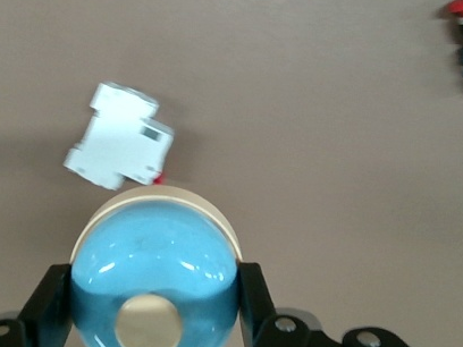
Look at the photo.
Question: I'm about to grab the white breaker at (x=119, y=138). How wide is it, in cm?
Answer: 6

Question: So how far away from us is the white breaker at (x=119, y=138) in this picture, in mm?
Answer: 340

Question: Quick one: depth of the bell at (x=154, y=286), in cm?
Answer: 13

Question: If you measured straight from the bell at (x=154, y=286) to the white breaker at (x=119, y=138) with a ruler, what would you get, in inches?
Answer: 9

